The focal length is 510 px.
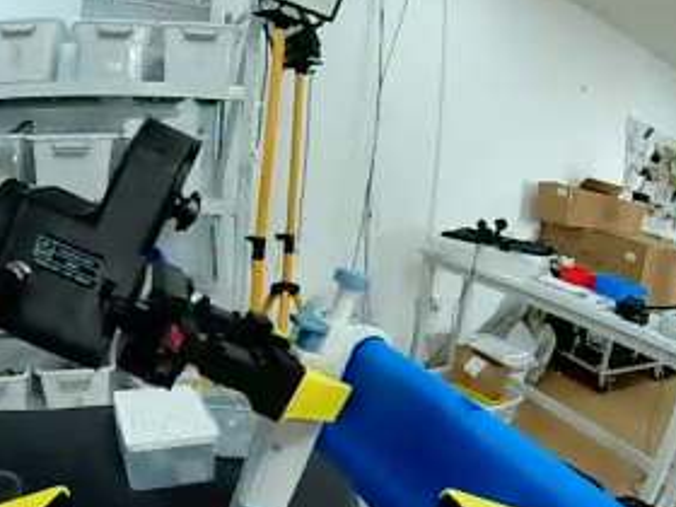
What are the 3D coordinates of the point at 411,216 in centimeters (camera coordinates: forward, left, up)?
(284.8, -41.5, 21.4)

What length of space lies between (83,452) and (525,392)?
214.6 cm

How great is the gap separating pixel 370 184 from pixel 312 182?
0.319 meters

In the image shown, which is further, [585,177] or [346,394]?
[585,177]

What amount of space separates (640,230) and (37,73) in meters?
3.932

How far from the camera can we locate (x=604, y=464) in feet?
6.545

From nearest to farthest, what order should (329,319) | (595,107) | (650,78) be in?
1. (329,319)
2. (595,107)
3. (650,78)

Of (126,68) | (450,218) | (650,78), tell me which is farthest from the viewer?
(650,78)

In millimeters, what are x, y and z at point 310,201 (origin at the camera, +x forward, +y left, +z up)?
(2551, 136, 261)

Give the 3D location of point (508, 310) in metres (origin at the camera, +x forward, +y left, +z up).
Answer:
(3.187, -1.118, -0.341)

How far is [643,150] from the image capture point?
374.2 cm

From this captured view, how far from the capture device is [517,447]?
0.169 m

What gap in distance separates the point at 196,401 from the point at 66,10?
2.077 m

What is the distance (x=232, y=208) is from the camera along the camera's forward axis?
1817 millimetres

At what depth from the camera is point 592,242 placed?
2917 mm

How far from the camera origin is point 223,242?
222.5cm

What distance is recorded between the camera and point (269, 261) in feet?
7.795

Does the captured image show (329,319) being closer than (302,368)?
No

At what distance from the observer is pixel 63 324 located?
19.1 centimetres

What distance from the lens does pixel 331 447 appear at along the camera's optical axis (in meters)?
0.255

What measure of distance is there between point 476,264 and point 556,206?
113.3 centimetres

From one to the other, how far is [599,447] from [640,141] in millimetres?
2766

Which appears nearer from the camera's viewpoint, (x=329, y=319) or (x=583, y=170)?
(x=329, y=319)
